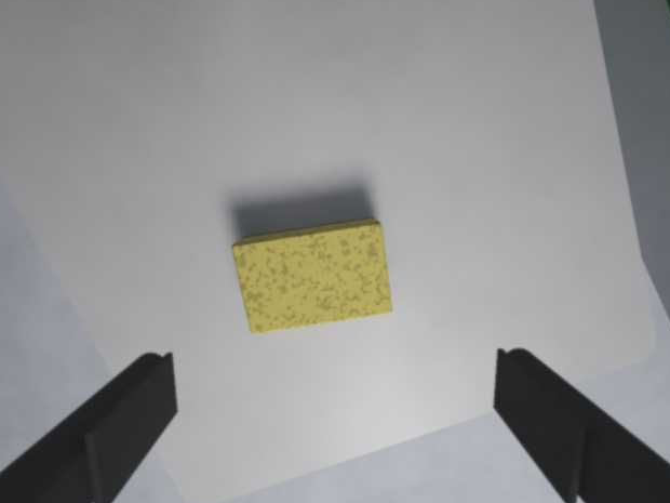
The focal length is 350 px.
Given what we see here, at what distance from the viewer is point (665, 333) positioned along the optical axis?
0.970 feet

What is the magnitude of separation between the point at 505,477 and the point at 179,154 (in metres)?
0.40

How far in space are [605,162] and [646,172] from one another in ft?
4.18

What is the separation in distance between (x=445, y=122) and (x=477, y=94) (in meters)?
0.03

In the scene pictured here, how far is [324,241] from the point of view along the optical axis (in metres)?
0.24

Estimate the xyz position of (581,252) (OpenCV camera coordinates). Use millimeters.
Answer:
(199, 1, 280)

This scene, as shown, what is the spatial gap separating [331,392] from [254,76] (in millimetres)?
259

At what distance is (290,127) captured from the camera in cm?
25.7

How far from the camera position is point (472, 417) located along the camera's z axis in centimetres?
31.0

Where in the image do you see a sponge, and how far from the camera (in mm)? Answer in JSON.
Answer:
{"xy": [313, 275], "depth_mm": 249}

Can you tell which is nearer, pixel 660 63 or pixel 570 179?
pixel 570 179

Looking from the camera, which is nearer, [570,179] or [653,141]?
[570,179]

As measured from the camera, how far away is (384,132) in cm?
25.8

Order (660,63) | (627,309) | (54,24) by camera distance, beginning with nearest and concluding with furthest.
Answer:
(54,24) → (627,309) → (660,63)

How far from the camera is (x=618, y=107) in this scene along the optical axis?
1.14 meters

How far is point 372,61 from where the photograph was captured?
0.815ft

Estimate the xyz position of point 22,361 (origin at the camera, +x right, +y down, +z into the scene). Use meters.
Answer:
(-0.262, 0.092, 0.293)

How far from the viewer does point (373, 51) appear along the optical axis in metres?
0.25
